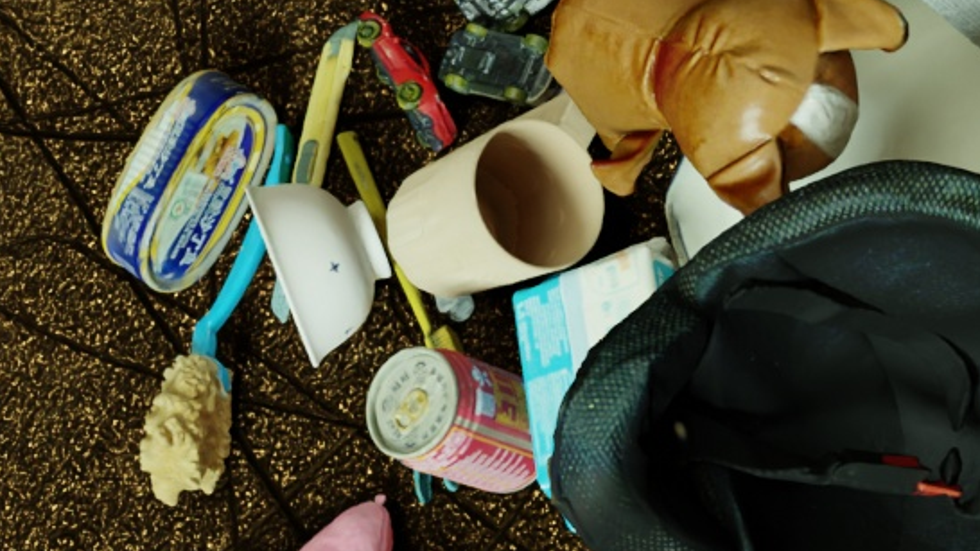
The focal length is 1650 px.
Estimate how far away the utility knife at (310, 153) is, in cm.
108.2
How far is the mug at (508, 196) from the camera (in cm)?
92.4
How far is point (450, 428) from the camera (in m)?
0.861
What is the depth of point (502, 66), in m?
0.975
